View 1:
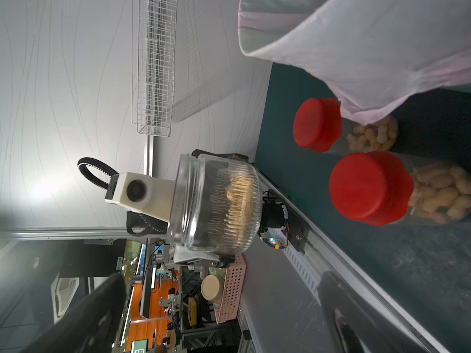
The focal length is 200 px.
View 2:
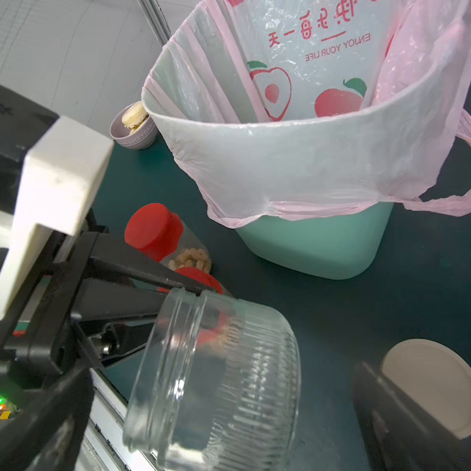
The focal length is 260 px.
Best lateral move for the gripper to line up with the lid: left.
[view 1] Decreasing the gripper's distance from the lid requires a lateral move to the right.
